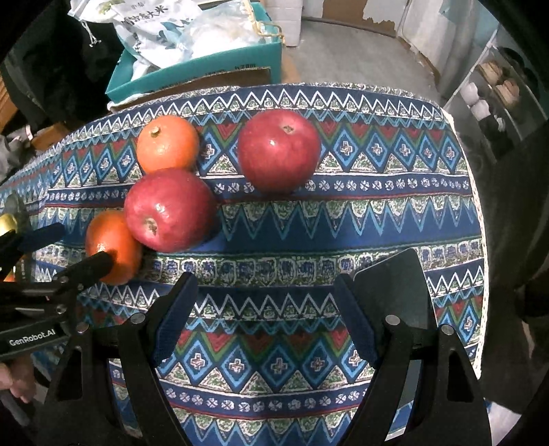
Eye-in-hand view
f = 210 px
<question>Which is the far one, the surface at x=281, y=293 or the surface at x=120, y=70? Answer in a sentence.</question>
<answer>Of the pair the surface at x=281, y=293 and the surface at x=120, y=70, the one farther out is the surface at x=120, y=70.</answer>
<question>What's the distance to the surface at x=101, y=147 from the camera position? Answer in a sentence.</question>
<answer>The depth of the surface at x=101, y=147 is 0.204 m.</answer>
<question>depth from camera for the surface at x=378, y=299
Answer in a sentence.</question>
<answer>Seen from the camera, the surface at x=378, y=299 lies at a depth of 0.157 m.</answer>
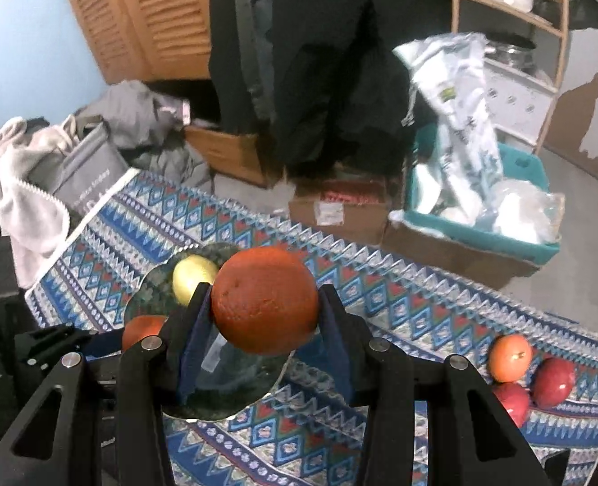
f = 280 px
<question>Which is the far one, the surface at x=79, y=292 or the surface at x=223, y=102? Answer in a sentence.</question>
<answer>Of the pair the surface at x=79, y=292 and the surface at x=223, y=102, the one farther out is the surface at x=223, y=102.</answer>
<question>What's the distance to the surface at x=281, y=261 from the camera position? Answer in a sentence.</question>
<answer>The depth of the surface at x=281, y=261 is 0.109 m.</answer>
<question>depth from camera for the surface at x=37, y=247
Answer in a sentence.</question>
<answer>Seen from the camera, the surface at x=37, y=247 lies at a depth of 0.396 m.</answer>
